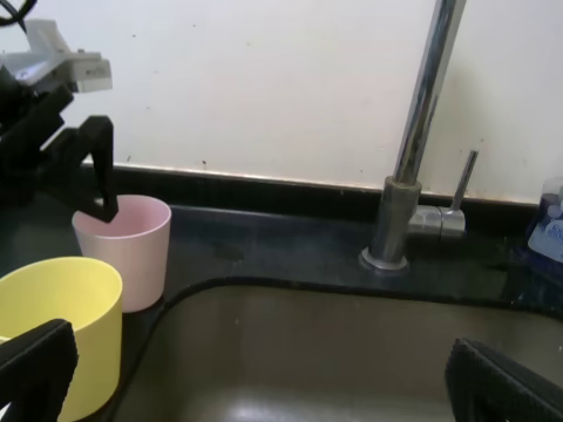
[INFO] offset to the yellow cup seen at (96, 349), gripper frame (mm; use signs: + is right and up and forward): (-96, -95, 84)
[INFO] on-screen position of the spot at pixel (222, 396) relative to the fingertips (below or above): below
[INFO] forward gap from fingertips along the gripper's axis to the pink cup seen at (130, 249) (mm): 174
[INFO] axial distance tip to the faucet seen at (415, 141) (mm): 289
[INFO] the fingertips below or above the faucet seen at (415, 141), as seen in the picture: below
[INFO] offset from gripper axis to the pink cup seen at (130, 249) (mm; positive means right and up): (-103, -85)
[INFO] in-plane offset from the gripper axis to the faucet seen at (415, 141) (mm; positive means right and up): (142, -35)
